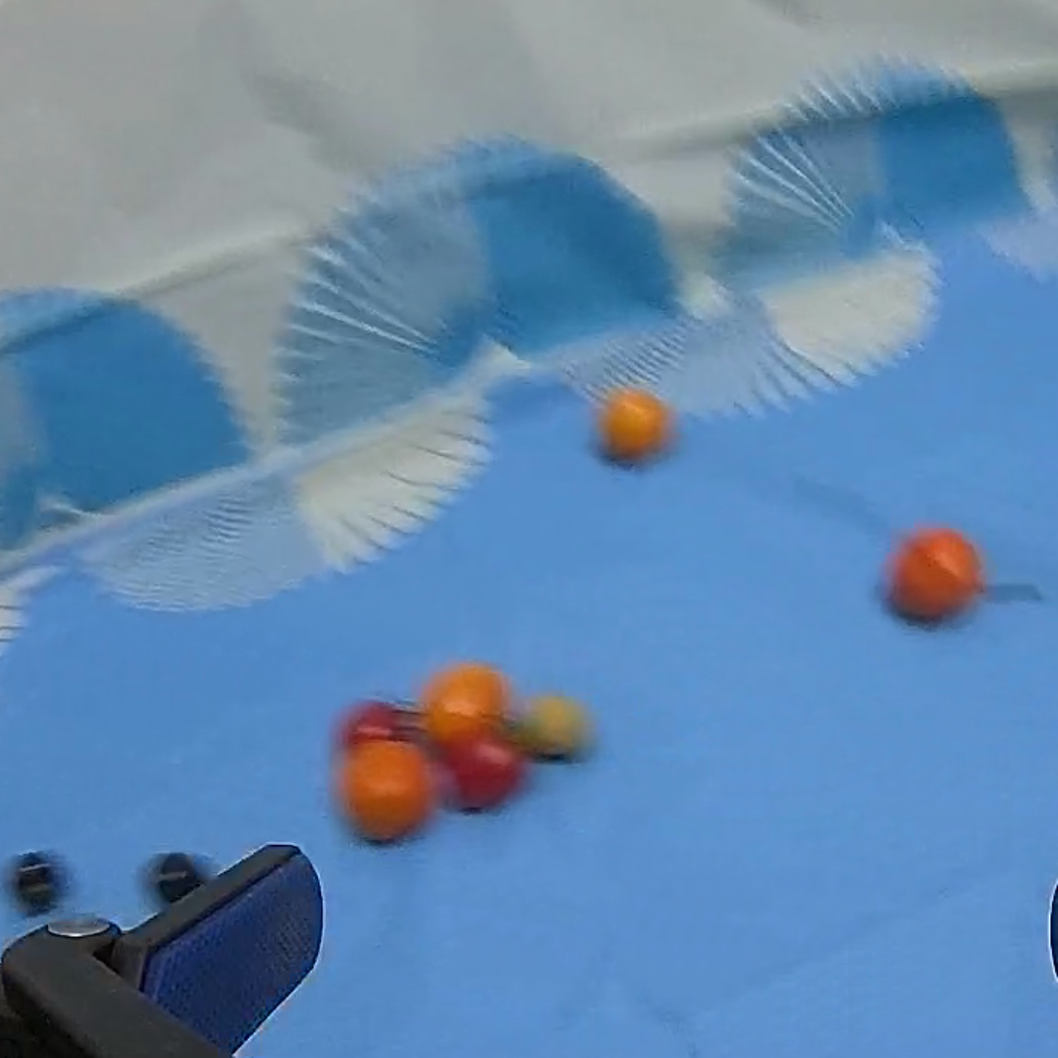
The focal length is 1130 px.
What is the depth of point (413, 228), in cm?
65.9
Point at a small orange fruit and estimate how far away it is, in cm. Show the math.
Location: (384, 781)
Edge pixels: (387, 742), (387, 842)
Size in pixels = 842 - 742 = 100 px
True size: about 3.9 cm
Depth = focal length * true size / size in pixels = 1130 * 3.9 / 100 = 44.1 cm
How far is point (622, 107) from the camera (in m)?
0.677
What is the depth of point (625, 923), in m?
0.369
